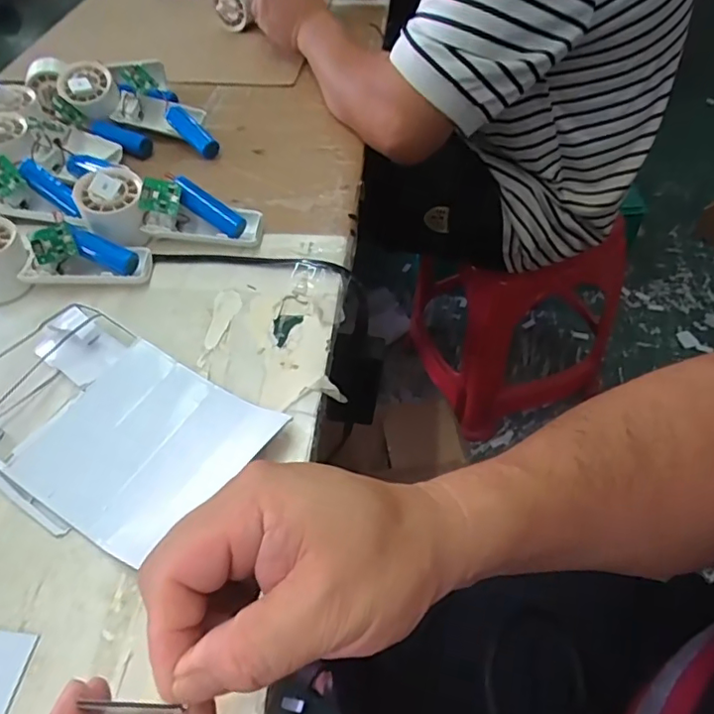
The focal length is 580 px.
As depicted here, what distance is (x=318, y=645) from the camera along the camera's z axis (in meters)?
0.196

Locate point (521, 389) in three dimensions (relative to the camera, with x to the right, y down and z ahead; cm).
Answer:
(31.7, 6.2, 111.1)

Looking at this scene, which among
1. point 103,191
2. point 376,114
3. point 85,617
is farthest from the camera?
point 376,114

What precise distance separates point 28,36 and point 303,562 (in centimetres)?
140.8

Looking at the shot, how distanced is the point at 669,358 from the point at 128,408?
1224 millimetres

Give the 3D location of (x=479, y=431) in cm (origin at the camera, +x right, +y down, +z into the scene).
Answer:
(25.3, 15.5, 118.8)

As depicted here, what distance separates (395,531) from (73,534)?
238mm

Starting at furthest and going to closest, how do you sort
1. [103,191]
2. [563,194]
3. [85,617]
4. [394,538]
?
[563,194], [103,191], [85,617], [394,538]

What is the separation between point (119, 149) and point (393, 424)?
1.872 feet

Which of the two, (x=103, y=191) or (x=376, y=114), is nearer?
(x=103, y=191)

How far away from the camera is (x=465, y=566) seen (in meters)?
0.241

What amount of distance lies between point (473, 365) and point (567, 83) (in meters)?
0.533

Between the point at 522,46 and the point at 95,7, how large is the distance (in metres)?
0.968

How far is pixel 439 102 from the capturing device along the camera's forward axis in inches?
21.63

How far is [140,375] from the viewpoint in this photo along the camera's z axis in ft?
1.397

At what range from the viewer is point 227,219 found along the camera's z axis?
510mm

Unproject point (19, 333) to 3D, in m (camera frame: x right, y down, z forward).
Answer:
(-0.274, -0.019, 0.466)

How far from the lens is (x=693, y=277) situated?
1.419m

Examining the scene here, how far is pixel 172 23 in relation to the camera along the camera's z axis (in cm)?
111.7

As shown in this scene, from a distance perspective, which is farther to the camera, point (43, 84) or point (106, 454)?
point (43, 84)

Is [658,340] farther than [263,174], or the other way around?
[658,340]

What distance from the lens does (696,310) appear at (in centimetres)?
136.0

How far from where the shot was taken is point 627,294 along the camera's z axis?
4.603 ft
